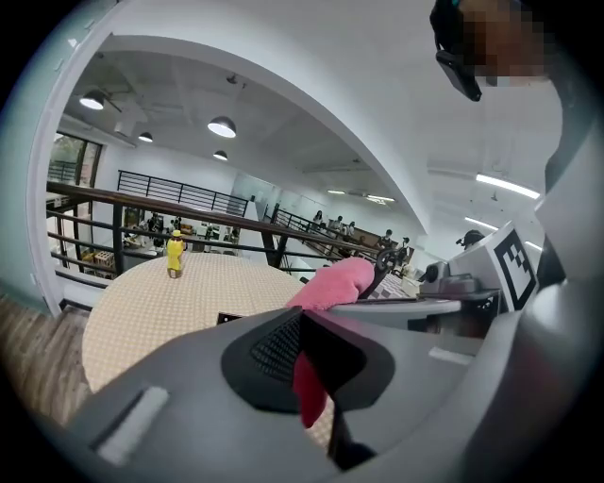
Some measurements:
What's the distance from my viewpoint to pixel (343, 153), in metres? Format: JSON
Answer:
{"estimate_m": 4.604}
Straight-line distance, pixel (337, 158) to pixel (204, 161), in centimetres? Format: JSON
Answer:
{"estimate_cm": 576.3}
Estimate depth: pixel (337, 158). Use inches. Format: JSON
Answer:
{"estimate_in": 202.4}
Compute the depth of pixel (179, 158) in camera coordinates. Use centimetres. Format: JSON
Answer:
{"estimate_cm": 443.2}
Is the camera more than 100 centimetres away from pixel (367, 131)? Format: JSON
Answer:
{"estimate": true}
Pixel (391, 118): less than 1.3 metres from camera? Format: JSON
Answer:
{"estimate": false}
